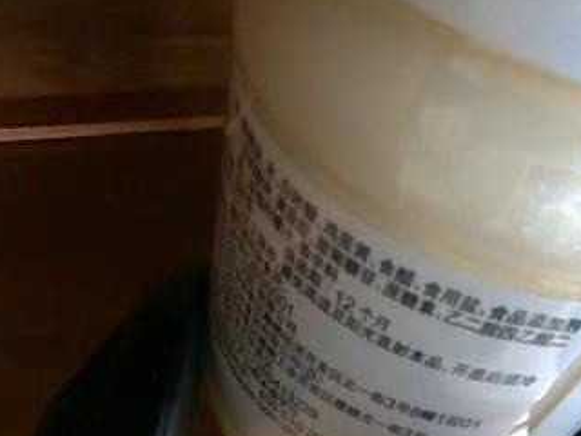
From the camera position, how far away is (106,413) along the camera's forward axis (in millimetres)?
73

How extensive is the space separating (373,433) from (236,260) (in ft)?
0.072

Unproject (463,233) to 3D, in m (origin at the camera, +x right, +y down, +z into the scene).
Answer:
(0.013, 0.001, 0.054)

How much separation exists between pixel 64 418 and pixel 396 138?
44mm

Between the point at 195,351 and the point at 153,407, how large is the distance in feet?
0.044

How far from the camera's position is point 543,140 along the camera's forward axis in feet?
0.169

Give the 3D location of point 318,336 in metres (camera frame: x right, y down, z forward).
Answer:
(0.003, 0.011, 0.066)

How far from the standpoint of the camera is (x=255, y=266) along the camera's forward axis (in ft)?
0.225

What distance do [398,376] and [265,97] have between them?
1.08 inches

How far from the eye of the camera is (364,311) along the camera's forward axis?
61mm

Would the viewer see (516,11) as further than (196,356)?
No

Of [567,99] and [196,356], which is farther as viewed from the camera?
[196,356]

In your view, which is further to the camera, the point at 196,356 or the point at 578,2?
the point at 196,356

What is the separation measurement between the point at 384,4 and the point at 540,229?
21mm

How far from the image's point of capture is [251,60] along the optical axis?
61mm

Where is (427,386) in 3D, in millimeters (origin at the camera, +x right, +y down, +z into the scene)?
(13, 15, 65)

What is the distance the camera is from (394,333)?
0.062 meters

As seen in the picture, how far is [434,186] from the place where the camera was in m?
0.053

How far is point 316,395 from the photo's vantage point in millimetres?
71

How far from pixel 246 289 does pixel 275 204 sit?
0.013m

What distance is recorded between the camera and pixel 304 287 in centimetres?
6.4
